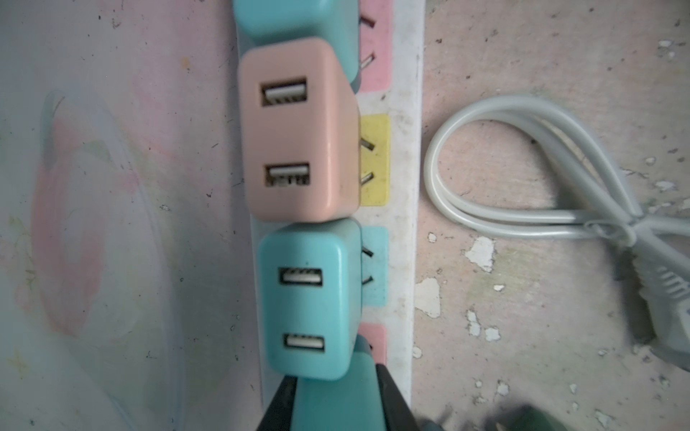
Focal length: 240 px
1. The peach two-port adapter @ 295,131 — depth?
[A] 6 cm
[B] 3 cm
A
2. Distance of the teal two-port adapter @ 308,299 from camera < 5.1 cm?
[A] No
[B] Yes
A
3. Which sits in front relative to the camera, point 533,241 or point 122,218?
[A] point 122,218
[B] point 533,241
B
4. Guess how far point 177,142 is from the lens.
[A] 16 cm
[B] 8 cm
A
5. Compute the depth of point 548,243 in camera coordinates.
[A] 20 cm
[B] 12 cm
B
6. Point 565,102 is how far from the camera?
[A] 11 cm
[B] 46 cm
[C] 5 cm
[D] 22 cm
A
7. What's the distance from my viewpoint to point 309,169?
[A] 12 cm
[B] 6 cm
B
